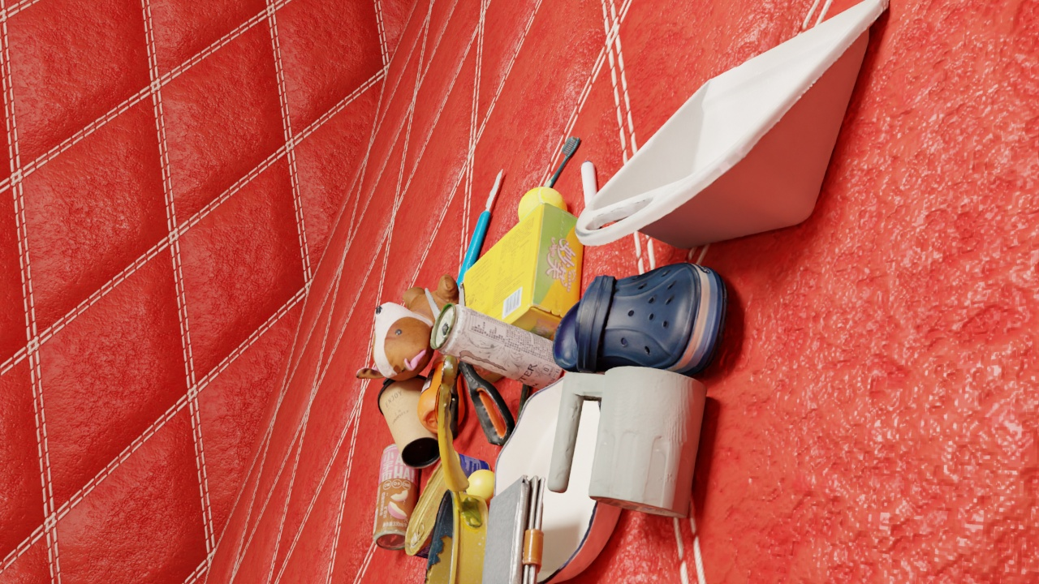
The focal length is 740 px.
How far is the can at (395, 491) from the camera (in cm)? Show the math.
Edge pixels: (395, 444), (384, 548)
Real size ≈ 15.2 cm
Size in pixels = √((395 − 384)² + (548 − 444)²) = 105 px
Distance from the camera = focal length × real size ÷ size in pixels = 740 × 15.2 ÷ 105 = 107.1 cm
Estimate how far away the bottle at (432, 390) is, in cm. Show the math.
Edge pixels: (444, 358), (423, 426)
Real size ≈ 10.2 cm
Size in pixels = √((444 − 423)² + (426 − 358)²) = 71 px
Distance from the camera = focal length × real size ÷ size in pixels = 740 × 10.2 ÷ 71 = 106.3 cm
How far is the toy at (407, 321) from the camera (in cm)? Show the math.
Edge pixels: (444, 274), (395, 380)
Real size ≈ 17.6 cm
Size in pixels = √((444 − 395)² + (380 − 274)²) = 117 px
Distance from the camera = focal length × real size ÷ size in pixels = 740 × 17.6 ÷ 117 = 111.3 cm
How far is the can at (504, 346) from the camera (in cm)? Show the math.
Edge pixels: (434, 324), (561, 371)
Real size ≈ 15.3 cm
Size in pixels = √((561 − 434)² + (371 − 324)²) = 135 px
Distance from the camera = focal length × real size ÷ size in pixels = 740 × 15.3 ÷ 135 = 83.9 cm
